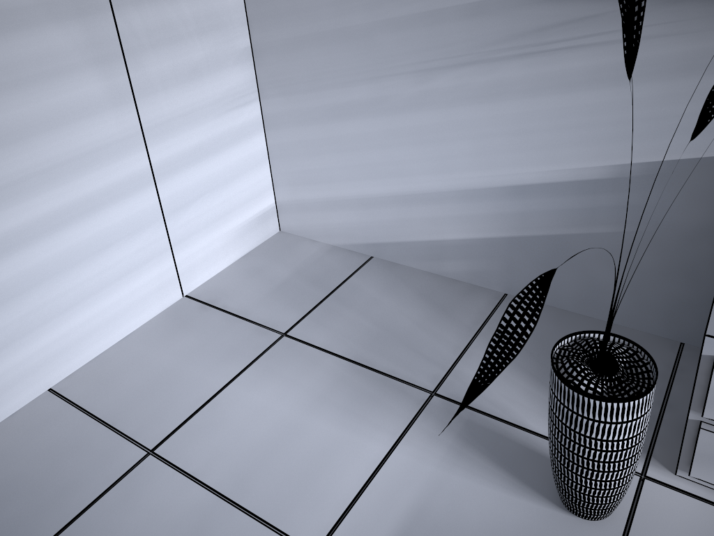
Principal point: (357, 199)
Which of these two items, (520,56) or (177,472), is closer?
(177,472)

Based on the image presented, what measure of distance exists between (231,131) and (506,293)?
1.28 m

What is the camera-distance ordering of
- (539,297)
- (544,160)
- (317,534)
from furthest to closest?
(544,160) > (317,534) > (539,297)

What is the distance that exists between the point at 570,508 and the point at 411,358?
27.4 inches

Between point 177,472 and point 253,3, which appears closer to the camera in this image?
point 177,472

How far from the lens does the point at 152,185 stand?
7.41ft

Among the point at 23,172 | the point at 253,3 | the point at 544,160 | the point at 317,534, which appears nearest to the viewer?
the point at 317,534

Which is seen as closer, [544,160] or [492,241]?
[544,160]

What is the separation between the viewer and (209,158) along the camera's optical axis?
2.47 m

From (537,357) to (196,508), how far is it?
1.12 m

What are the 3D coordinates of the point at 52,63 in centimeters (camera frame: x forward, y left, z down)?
(186, 92, -41)

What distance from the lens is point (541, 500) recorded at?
1539 mm

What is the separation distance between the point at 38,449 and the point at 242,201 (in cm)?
121

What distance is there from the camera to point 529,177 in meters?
2.08

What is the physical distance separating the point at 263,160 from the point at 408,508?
1620 millimetres

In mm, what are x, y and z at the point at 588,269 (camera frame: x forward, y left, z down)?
(2094, -790, 236)

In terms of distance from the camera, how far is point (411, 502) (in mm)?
1565

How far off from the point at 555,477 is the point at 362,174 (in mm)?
1356

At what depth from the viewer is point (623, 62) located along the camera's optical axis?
1761 millimetres

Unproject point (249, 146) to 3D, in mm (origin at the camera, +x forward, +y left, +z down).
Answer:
(2650, 461, -227)

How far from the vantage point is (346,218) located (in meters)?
2.65

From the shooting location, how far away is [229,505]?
1600 mm

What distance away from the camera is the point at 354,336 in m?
2.18
